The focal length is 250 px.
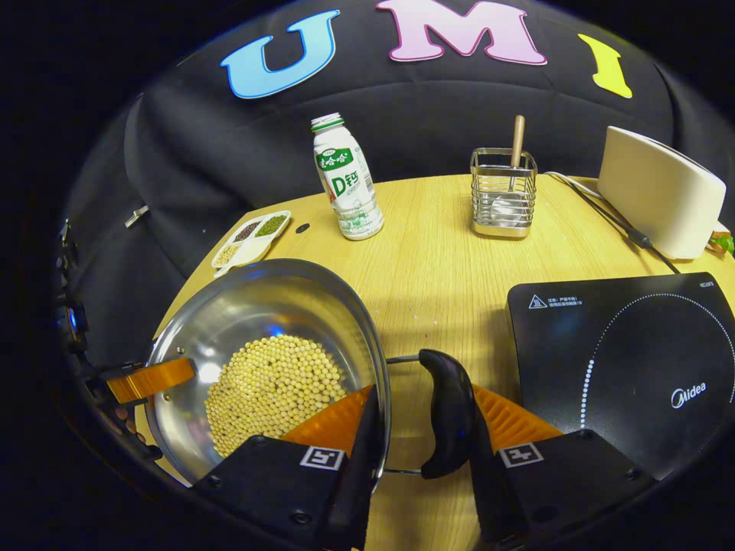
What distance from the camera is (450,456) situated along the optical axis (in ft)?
0.249

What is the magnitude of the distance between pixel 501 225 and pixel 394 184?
0.284m

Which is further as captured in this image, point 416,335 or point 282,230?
point 282,230

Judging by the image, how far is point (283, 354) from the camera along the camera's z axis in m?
0.230

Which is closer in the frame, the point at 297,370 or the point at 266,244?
the point at 297,370

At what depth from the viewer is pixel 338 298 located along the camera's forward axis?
0.595 feet

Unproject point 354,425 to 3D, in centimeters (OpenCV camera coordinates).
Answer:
(-1.0, 7.7, 9.3)

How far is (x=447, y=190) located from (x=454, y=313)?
0.957 feet

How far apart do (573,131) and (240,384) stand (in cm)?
86.6

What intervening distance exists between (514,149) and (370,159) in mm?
385

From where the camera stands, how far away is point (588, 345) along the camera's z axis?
0.337 feet

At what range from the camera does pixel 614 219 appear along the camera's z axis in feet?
0.697

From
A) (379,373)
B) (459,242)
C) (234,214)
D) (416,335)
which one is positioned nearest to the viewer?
(379,373)

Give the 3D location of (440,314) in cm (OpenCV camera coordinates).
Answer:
(6.7, 4.1, 21.8)

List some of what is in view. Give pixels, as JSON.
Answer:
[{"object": "cooktop", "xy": [631, 367]}]

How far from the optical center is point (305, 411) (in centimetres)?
18.2

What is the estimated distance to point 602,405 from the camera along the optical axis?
71 millimetres

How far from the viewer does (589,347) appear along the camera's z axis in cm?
10.2
